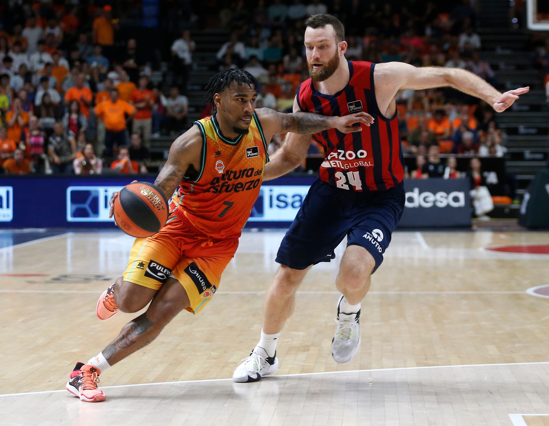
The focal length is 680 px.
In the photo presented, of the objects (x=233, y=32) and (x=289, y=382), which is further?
(x=233, y=32)

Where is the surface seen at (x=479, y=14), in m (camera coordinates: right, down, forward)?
(6.44, -6.25, 21.38)

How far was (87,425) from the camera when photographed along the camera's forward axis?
364 cm

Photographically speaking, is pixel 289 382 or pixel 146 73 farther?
pixel 146 73

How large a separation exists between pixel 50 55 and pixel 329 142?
597 inches

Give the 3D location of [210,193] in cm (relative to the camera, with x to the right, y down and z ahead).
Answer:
(-41, -12, 438)

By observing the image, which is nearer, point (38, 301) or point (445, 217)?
point (38, 301)

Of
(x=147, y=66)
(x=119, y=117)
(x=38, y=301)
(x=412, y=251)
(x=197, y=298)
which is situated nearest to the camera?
(x=197, y=298)

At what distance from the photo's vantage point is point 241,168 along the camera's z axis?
4406 mm

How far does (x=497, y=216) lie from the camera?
47.7ft

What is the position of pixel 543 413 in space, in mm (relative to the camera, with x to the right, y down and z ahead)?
(1513, 1129, 3820)

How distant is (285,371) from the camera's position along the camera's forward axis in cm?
478

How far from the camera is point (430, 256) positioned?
10.2 meters

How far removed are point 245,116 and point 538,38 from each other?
17.7 meters

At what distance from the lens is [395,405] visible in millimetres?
4031

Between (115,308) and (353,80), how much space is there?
2201 mm

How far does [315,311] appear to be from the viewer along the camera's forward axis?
22.2 ft

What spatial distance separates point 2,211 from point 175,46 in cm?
770

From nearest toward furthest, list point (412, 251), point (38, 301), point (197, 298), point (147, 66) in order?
point (197, 298), point (38, 301), point (412, 251), point (147, 66)

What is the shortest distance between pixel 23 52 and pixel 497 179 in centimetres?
1263

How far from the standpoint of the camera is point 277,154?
16.3 ft

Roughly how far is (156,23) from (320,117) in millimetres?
17670

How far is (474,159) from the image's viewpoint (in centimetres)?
1416
